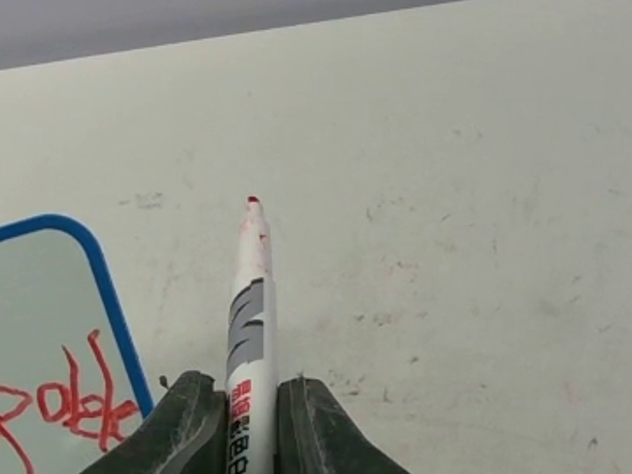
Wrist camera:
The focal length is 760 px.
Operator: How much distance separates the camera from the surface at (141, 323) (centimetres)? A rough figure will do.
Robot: 50 cm
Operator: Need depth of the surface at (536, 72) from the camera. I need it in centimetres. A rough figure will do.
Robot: 60 cm
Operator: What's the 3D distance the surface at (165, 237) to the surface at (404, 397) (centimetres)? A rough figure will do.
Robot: 22 cm
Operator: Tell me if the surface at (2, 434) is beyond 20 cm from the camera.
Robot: Yes
